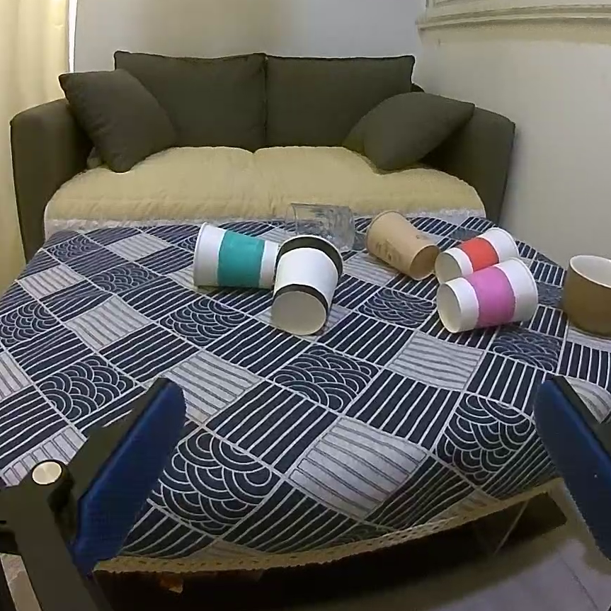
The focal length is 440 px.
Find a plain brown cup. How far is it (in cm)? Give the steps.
Pixel: (403, 243)
Edges: (370, 224), (433, 266)
Span in pixels = √((433 − 370)² + (266 − 224)²) = 76 px
True span ≈ 10.2 cm
Depth = focal length × true span / span in pixels = 440 × 10.2 / 76 = 59.1 cm
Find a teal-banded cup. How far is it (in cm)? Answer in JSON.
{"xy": [238, 258], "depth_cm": 47.2}
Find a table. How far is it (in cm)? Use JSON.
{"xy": [217, 423], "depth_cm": 30.1}
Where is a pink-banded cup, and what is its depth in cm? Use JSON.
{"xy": [488, 295], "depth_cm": 43.6}
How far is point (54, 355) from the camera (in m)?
0.336
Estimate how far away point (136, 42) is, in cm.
131.8
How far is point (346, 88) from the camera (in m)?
1.436
